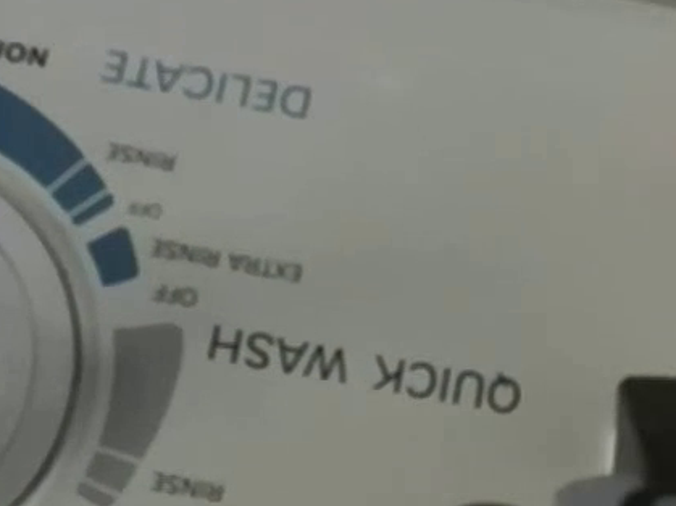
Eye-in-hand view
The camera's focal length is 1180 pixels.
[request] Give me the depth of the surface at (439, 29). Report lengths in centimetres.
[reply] 19.1 cm
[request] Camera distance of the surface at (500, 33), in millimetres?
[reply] 191 mm
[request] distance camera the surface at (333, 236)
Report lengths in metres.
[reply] 0.182 m
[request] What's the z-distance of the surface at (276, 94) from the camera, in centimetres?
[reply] 18.8 cm
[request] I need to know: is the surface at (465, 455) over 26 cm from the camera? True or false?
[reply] false
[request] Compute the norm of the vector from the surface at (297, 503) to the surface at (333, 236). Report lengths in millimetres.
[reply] 41 mm
